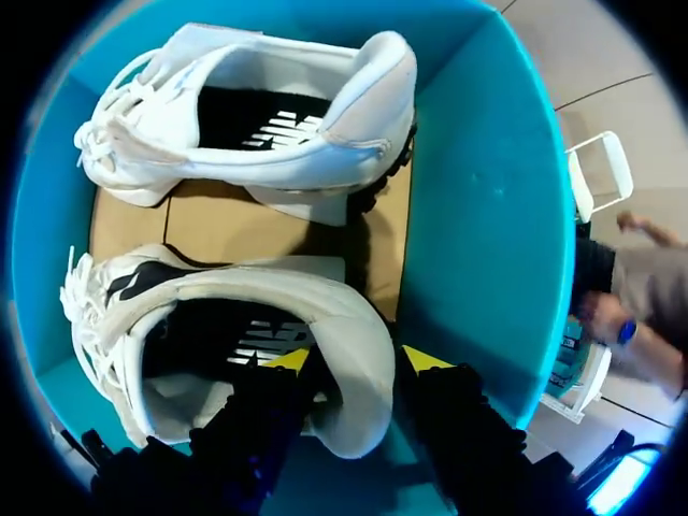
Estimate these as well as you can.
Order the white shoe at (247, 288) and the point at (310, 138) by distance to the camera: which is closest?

That's the white shoe at (247, 288).

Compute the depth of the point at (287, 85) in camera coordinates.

10.4 centimeters or so.

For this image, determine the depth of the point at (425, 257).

The depth is 15.0 centimeters.

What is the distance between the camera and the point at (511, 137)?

Roughly 7.0 centimeters.

